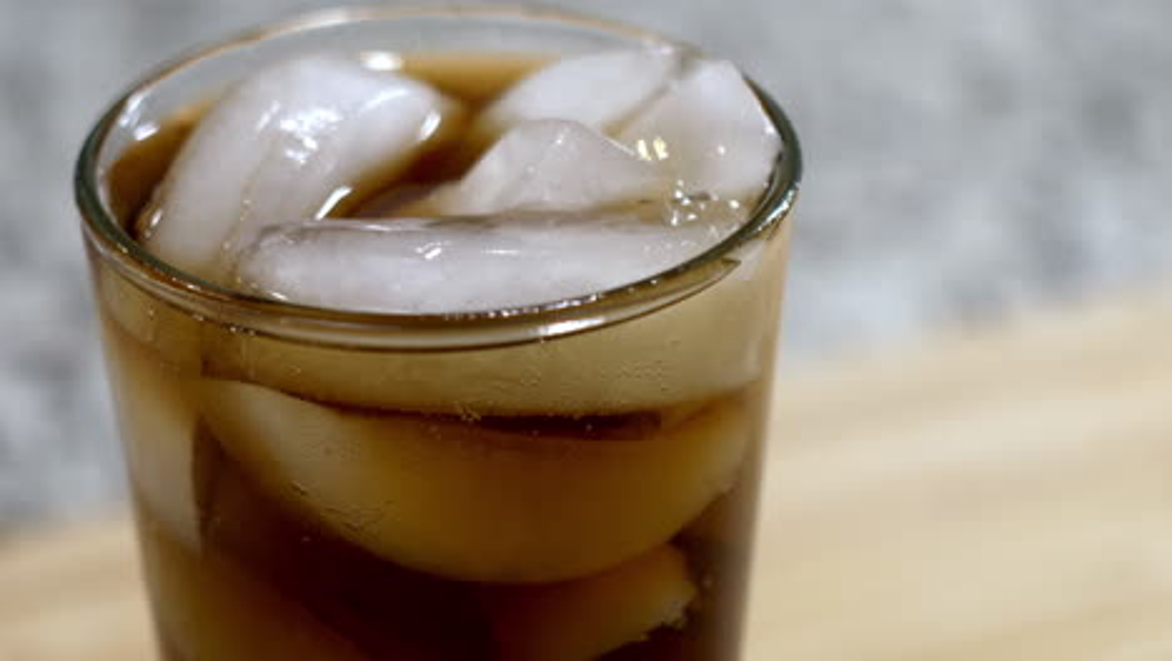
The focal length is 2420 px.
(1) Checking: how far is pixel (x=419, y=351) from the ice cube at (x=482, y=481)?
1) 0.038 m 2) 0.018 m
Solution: 2)
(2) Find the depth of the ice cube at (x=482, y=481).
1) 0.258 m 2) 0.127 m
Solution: 1)
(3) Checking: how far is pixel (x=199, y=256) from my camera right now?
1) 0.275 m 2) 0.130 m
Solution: 1)
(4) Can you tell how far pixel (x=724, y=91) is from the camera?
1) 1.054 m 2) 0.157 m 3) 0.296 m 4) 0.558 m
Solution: 3)
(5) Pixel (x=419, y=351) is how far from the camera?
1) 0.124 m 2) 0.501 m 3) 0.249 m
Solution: 3)
